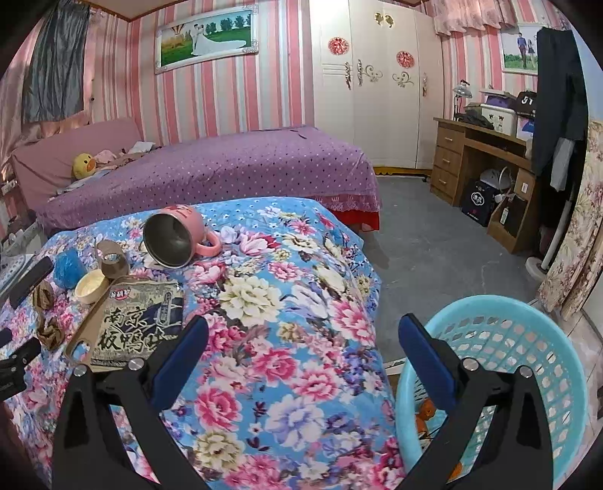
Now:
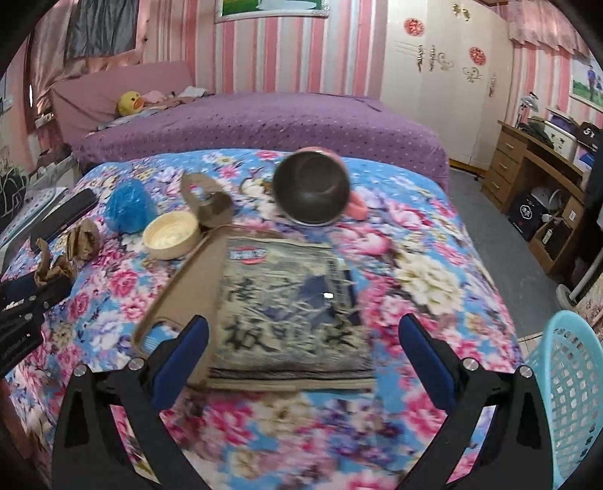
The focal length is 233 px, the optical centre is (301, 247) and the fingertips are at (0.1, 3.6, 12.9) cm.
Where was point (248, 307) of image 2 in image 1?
[113, 324]
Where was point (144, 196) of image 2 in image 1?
[76, 261]
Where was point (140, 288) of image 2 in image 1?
[74, 323]
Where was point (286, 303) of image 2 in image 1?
[133, 322]
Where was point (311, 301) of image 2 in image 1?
[147, 320]
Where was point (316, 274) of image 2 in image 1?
[155, 303]
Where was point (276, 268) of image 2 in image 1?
[133, 300]
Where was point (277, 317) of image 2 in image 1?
[126, 330]
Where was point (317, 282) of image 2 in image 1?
[154, 308]
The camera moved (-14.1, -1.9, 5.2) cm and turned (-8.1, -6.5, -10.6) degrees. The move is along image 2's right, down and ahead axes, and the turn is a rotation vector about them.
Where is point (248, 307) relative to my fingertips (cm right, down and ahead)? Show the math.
Match in image 1: (113, 324)
Lens distortion: too large to triangulate
Depth ≈ 13.6 cm
Right of the camera = (x - centre x) * depth / focal length = (248 - 301) * 13.6 / 233 = -3.1 cm
Down from the camera = (y - centre y) * depth / focal length = (307 - 247) * 13.6 / 233 = 3.5 cm
Offset = (right, down, depth) - fingertips = (-3.1, 3.5, 13.6) - (0.1, 3.6, 12.9) = (-3.2, -0.1, 0.7) cm
Between the fingers? maybe
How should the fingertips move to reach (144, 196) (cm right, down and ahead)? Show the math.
Match in image 1: (76, 261)
Lens distortion: too large to triangulate
Depth ≈ 20.0 cm
Right of the camera ≈ -16.6 cm
Down from the camera ≈ -5.3 cm
Offset = (right, down, depth) - fingertips = (-16.6, -5.3, 20.0) - (0.1, 3.6, 12.9) = (-16.7, -8.9, 7.1) cm
Between the fingers? no
